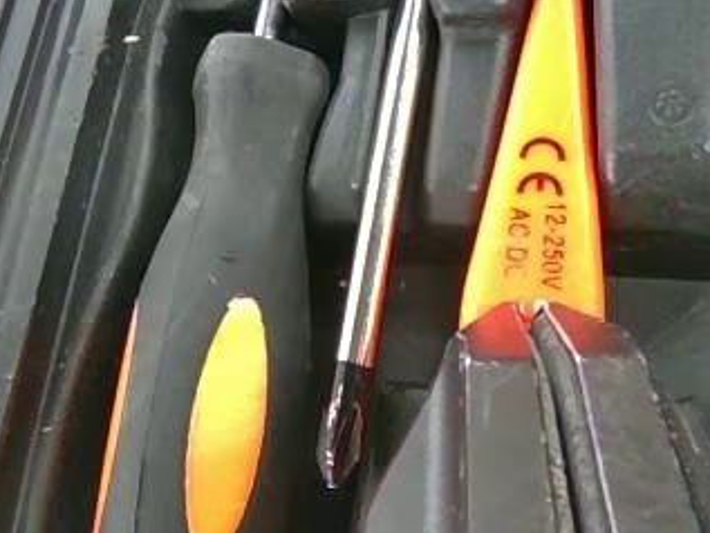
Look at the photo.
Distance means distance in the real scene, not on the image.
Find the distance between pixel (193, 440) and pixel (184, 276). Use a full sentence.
Measured in 3D, the distance from pixel (193, 440) to pixel (184, 276) is 2 cm.

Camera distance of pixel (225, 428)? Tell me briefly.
Looking through the camera, pixel (225, 428) is about 11 cm away.

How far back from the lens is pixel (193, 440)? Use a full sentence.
From where the picture was taken, pixel (193, 440) is about 11 cm away.

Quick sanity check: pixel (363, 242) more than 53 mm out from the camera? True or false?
True

